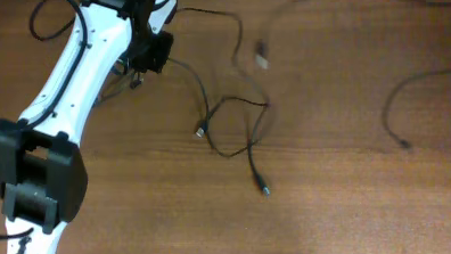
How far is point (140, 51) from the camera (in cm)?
76.4
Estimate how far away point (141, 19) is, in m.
0.639
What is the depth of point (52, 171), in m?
0.535
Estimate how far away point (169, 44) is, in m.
0.792
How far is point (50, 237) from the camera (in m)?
0.602
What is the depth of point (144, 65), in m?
0.793
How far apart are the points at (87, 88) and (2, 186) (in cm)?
14.7
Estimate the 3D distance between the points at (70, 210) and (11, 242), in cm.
8.8
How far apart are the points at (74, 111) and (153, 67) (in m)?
0.261
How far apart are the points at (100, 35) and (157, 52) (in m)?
0.211
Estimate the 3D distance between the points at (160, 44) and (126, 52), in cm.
6.0
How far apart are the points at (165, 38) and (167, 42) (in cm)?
0.8
